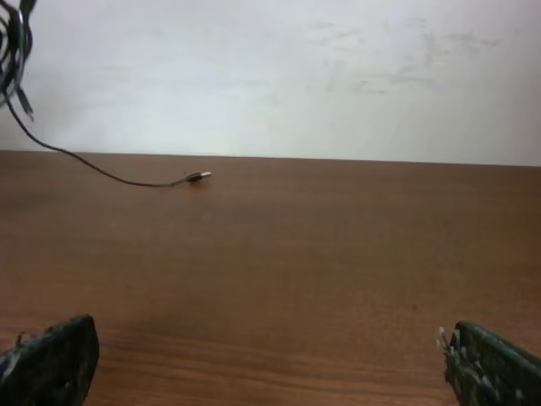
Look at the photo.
> Depth of the spot at (81, 201) from the viewer? No need to be exact.
~515mm.
> What's the depth to the plug near (196, 176)? No need to be exact.
~570mm.
> From the camera, how far is the spot at (131, 87)? No need to be exact.
~604mm.
> Which has the lower depth value, the white wall near (312, 68) or the spot at (89, 132)?
The white wall near (312, 68).
> Report the depth value at the spot at (67, 274). No need to be exact.
~378mm.
> Quick one: depth of the spot at (427, 140)? No need to be exact.
~581mm.
